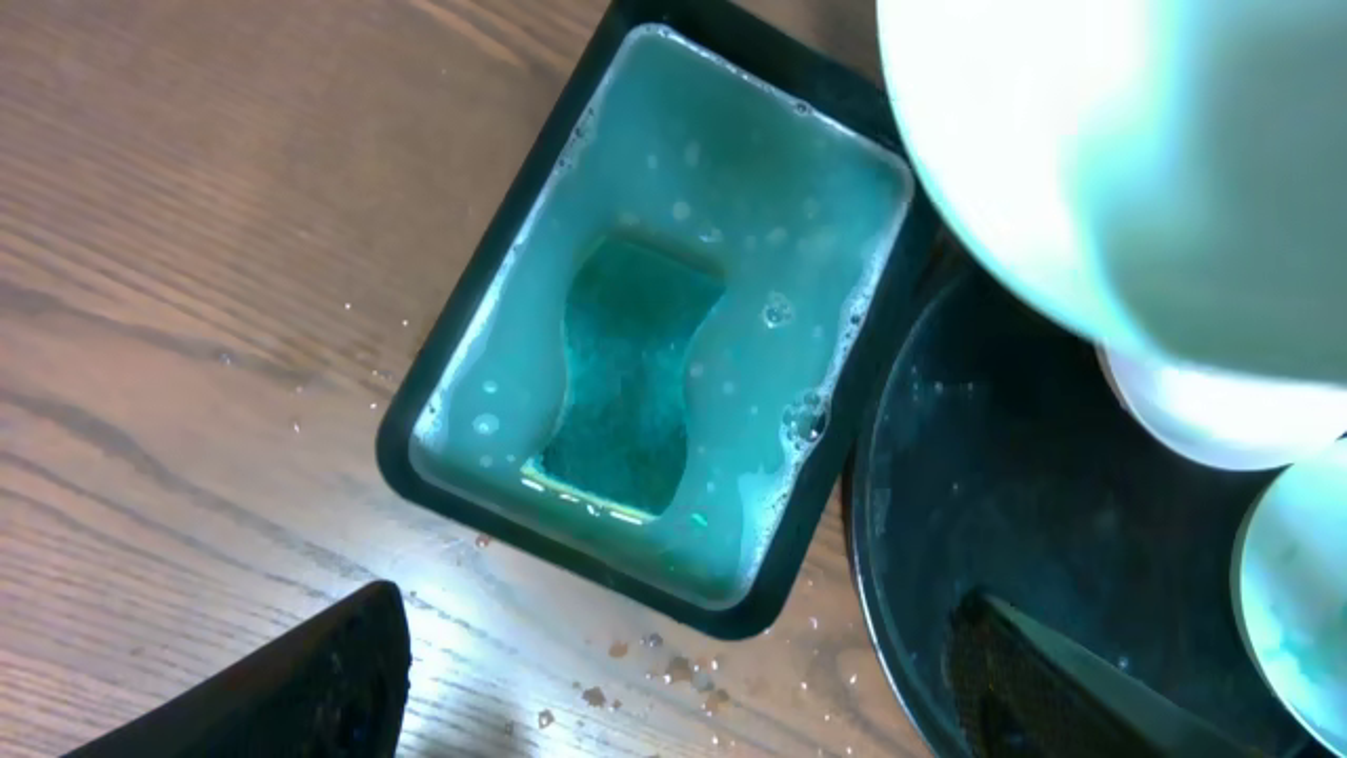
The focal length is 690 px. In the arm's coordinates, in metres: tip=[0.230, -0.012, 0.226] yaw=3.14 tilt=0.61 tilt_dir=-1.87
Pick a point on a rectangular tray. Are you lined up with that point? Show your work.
Rectangular tray: at (508, 253)
Spot straight below the gripper: (574, 513)
Offset right in the picture: about -0.035 m
Offset up in the picture: about 0.122 m
Picture right, in the arm's axes = (cos(yaw), sin(yaw)) = (cos(3.14), sin(3.14)) = (-1.000, 0.002)
Picture up, in the arm's axes = (-sin(yaw), cos(yaw)) = (-0.002, -1.000)
Move = offset right * picture right + offset up * picture up = -0.035 * (-1.000, 0.002) + 0.122 * (-0.002, -1.000) = (0.035, -0.122) m
Target = tip + move = (0.230, -0.012) + (0.035, -0.122) = (0.265, -0.134) m
Distance to move = sqrt(0.035^2 + (-0.122)^2) = 0.127 m
Lined up (within 0.02 m)? 0.127 >= 0.02, so no
